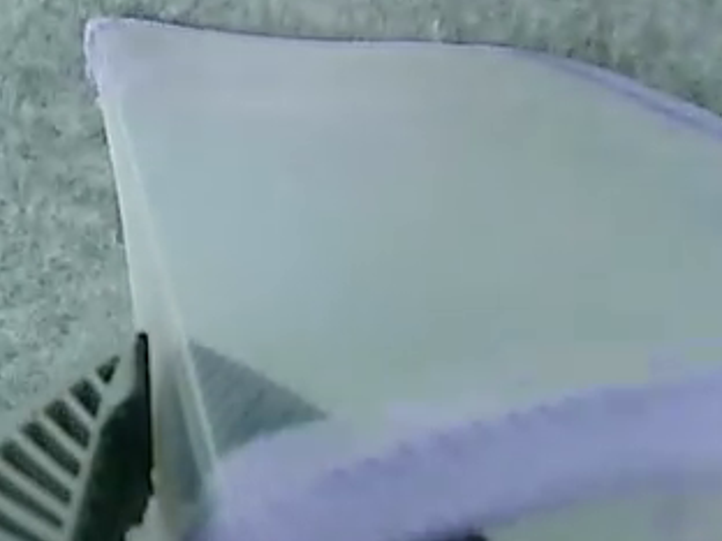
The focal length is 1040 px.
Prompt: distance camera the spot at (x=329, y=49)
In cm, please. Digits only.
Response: 28.6

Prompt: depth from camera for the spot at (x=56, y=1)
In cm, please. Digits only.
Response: 27.3

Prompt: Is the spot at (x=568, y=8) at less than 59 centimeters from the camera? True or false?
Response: true

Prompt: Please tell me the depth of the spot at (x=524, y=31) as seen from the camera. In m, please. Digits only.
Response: 0.303

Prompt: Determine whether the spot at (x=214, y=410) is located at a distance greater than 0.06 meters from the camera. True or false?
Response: true

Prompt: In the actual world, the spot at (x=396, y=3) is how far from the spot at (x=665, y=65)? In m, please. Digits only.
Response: 0.081

